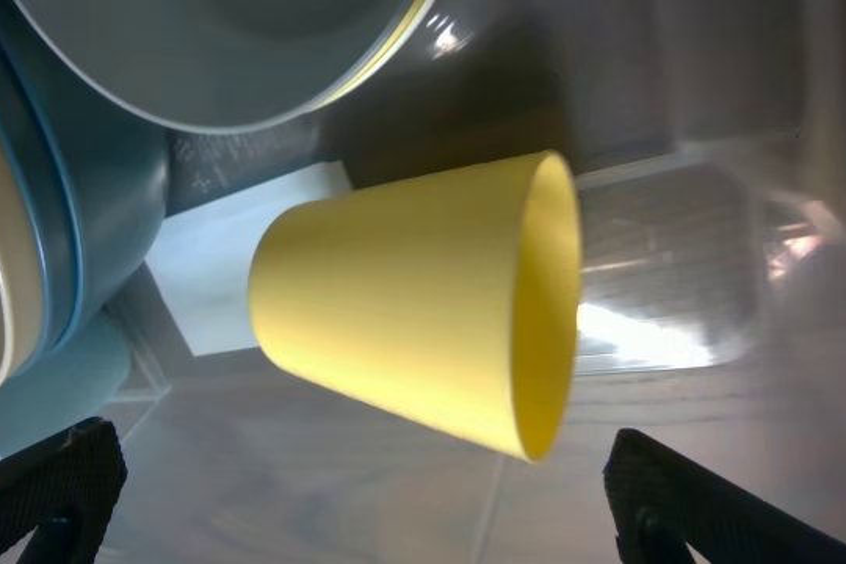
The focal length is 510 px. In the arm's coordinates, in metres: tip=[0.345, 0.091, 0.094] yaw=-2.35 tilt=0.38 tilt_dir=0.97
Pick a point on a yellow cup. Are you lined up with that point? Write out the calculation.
Yellow cup: pixel (415, 273)
Going straight down, the gripper lands at: (405, 369)
Gap right in the picture ~ -0.001 m
Gap up in the picture ~ 0.022 m
Picture right, in the arm's axes = (cos(yaw), sin(yaw)) = (cos(-2.35), sin(-2.35)) = (-0.703, -0.711)
Picture up, in the arm's axes = (-sin(yaw), cos(yaw)) = (0.711, -0.703)
Move = gap right * picture right + gap up * picture up = -0.001 * (-0.703, -0.711) + 0.022 * (0.711, -0.703) = (0.016, -0.015) m
New position = tip + move = (0.345, 0.091) + (0.016, -0.015) = (0.361, 0.076) m
Length of the move = sqrt(0.016**2 + (-0.015)**2) = 0.022 m
Lined up (within 0.02 m)? 0.022 >= 0.02, so no
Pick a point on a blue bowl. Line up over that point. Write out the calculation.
Blue bowl: pixel (105, 143)
Going straight down, the gripper lands at: (405, 369)
Gap right in the picture ~ -0.099 m
Gap up in the picture ~ 0.041 m
Picture right, in the arm's axes = (cos(yaw), sin(yaw)) = (cos(-2.35), sin(-2.35)) = (-0.703, -0.711)
Picture up, in the arm's axes = (-sin(yaw), cos(yaw)) = (0.711, -0.703)
Move = gap right * picture right + gap up * picture up = -0.099 * (-0.703, -0.711) + 0.041 * (0.711, -0.703) = (0.099, 0.042) m
New position = tip + move = (0.345, 0.091) + (0.099, 0.042) = (0.444, 0.133) m
Length of the move = sqrt(0.099**2 + 0.042**2) = 0.108 m
Lined up before the move (within 0.02 m)? 0.108 >= 0.02, so no
